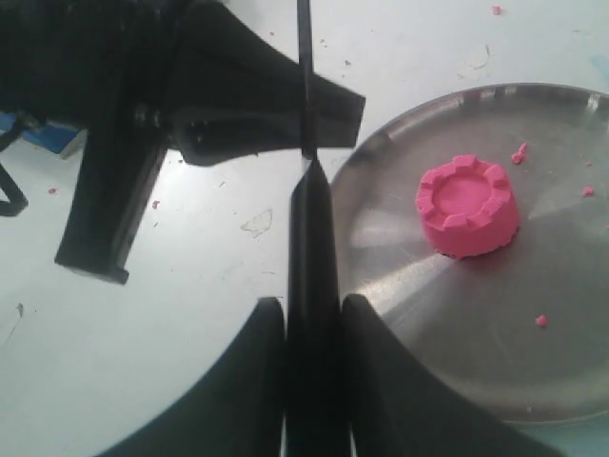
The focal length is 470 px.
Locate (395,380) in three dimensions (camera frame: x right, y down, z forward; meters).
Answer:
(0.014, 0.027, 0.074)

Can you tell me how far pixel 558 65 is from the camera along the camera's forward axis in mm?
416

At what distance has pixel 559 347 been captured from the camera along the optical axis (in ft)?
0.93

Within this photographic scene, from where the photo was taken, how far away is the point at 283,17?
2.065ft

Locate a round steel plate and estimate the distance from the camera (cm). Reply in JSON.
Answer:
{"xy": [534, 362], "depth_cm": 28.3}

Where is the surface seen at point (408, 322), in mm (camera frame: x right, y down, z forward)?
(72, 78, 324)

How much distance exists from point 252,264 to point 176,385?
0.363ft

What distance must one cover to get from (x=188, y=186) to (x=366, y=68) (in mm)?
228

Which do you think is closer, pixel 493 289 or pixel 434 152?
pixel 493 289

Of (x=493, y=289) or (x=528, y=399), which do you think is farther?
(x=493, y=289)

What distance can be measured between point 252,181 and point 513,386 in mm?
287

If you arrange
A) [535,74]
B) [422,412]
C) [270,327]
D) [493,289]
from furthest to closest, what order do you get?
[535,74] > [493,289] > [270,327] > [422,412]

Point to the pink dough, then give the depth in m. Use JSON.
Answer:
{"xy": [467, 207], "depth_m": 0.327}

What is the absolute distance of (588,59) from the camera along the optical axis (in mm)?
409

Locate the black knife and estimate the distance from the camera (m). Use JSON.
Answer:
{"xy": [312, 218], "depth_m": 0.119}

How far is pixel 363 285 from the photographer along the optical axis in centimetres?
35.3

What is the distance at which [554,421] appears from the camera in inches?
10.30

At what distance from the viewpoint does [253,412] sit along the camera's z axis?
0.07m

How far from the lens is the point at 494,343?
0.30 metres

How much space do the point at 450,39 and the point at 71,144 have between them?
486 millimetres
